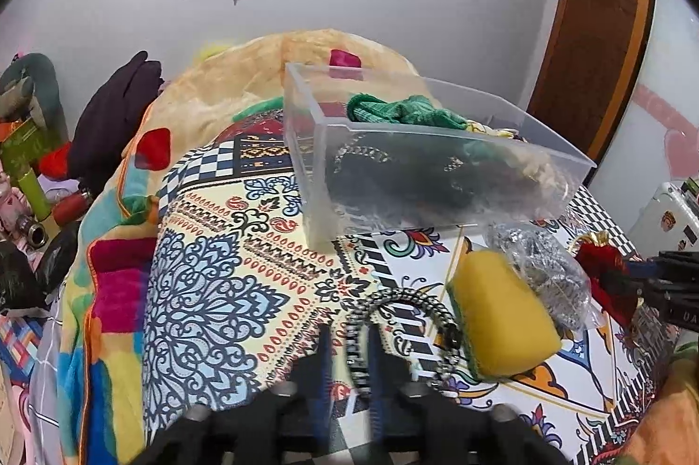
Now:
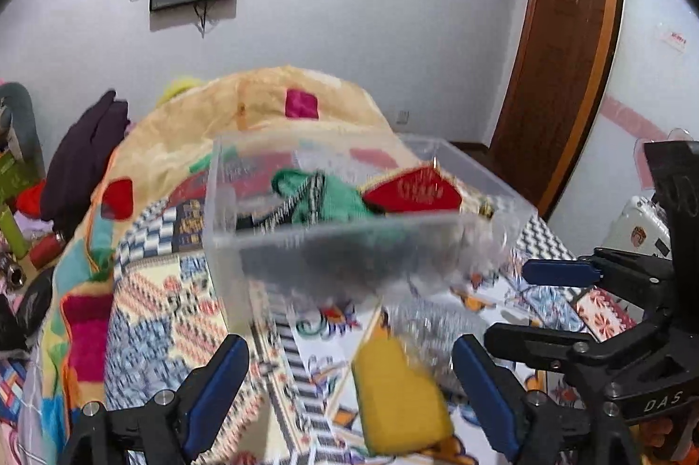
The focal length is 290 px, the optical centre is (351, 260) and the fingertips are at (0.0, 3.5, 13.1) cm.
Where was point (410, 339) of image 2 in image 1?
[507, 257]
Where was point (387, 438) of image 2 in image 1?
[506, 349]
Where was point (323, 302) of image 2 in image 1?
[406, 227]
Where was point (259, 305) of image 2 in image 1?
[342, 223]
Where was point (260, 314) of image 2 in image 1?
[343, 233]
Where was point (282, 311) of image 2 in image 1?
[367, 230]
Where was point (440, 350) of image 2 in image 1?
[541, 265]
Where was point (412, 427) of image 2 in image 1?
[528, 337]
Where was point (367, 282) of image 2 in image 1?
[446, 212]
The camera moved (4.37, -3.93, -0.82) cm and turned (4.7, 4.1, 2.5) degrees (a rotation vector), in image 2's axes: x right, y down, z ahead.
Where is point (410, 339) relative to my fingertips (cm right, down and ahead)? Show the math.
Same point in image 1: (507, 257)
Lens distortion: too large to triangulate
Estimated depth: about 15.2 cm
Right of the camera: about 3.2 cm
Down from the camera: about 4.3 cm
From the fingertips = (right, down, depth) - fingertips = (3.2, 4.3, 15.2) - (0.0, 3.5, 13.1) = (3.2, 0.8, 2.1) cm
If I closed now, would that point be between the fingertips? no
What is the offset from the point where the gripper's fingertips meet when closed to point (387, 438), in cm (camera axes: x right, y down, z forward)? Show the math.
Same point in image 1: (506, 349)
Lens distortion: too large to triangulate
Estimated depth: about 11.7 cm
Right of the camera: about 1.7 cm
Down from the camera: about 8.4 cm
From the fingertips = (right, down, depth) - fingertips = (1.7, 8.4, 11.7) - (0.0, 3.5, 13.1) = (1.7, 4.9, -1.4) cm
If I closed now, would that point be between the fingertips? no
